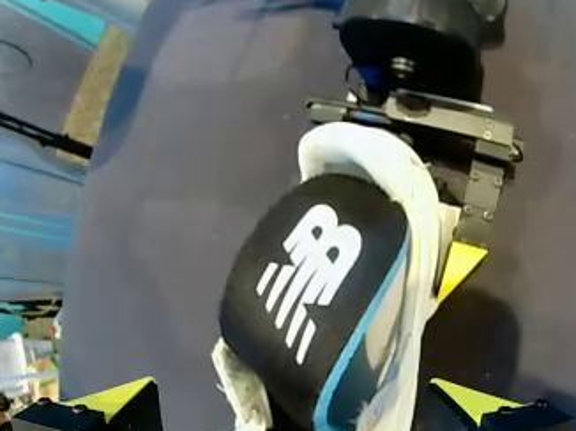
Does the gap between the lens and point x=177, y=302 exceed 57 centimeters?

No

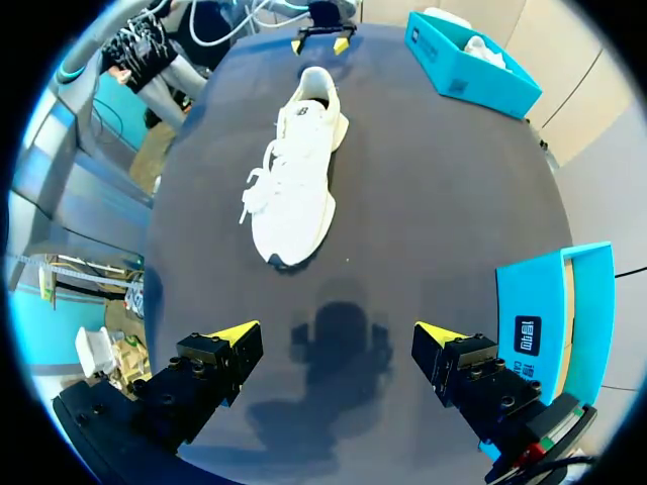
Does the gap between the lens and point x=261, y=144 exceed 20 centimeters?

Yes

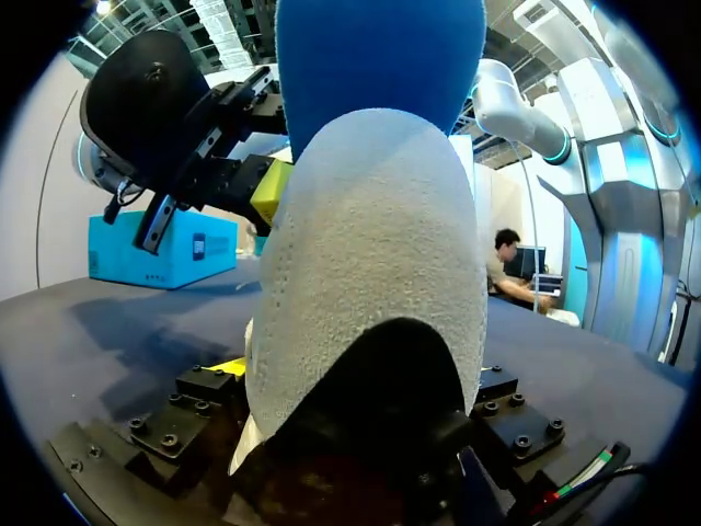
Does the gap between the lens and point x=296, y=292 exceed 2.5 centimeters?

Yes

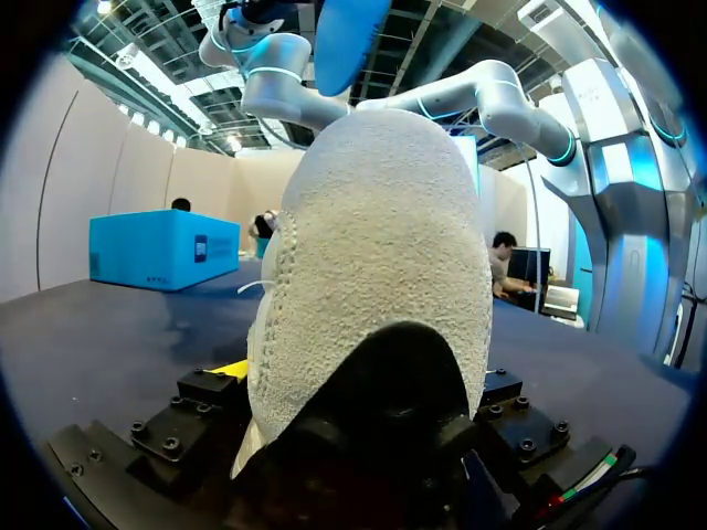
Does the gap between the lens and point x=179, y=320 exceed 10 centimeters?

Yes

